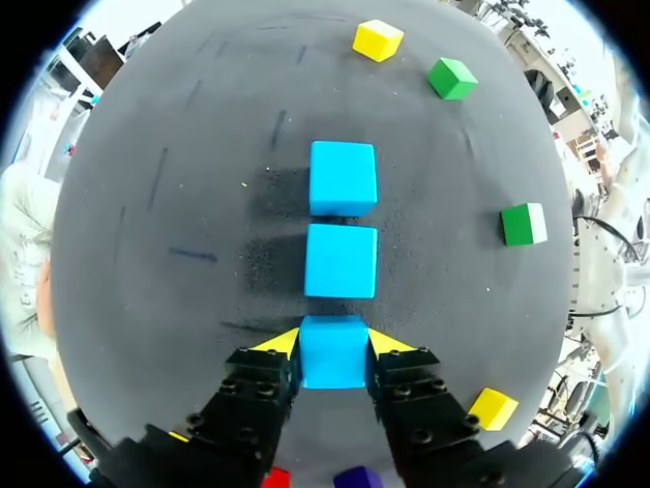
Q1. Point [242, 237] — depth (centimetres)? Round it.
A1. Estimated at 12 centimetres.

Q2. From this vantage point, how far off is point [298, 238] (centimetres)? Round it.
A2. Its depth is about 12 centimetres.

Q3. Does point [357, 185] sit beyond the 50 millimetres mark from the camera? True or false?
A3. true

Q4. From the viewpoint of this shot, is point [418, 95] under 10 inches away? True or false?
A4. true

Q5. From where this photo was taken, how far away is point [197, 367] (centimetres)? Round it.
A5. It's roughly 11 centimetres from the lens.

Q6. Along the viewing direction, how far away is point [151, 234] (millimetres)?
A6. I'd say 111 millimetres.

